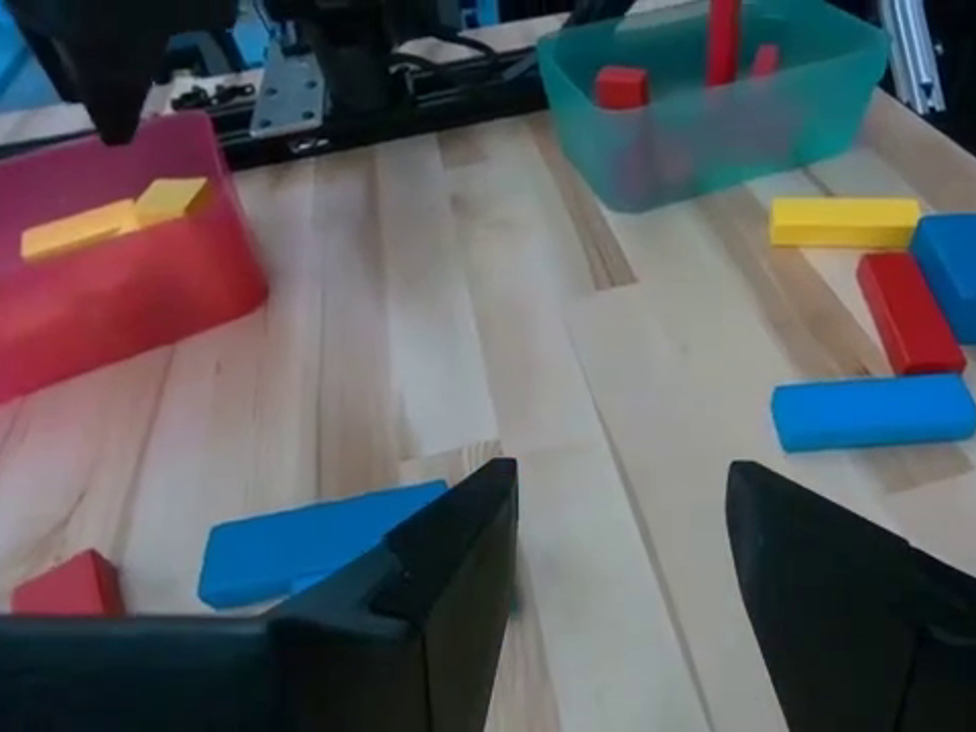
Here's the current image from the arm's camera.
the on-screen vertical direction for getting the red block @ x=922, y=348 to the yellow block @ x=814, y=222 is up
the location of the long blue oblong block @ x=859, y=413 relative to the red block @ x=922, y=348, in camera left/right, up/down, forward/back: 3.6 centimetres to the left, 2.6 centimetres down and 2.1 centimetres back
